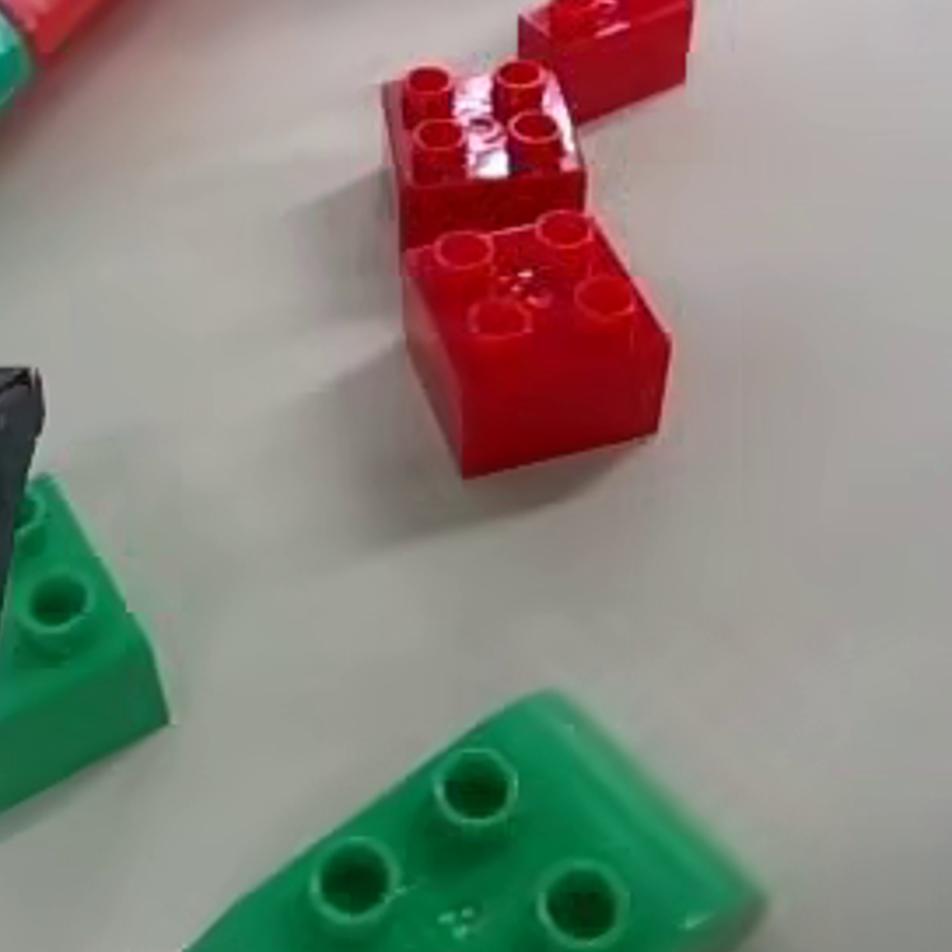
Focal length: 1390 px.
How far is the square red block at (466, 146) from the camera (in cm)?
22.4
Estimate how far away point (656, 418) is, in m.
0.198
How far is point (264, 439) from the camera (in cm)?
20.3
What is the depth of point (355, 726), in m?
0.167
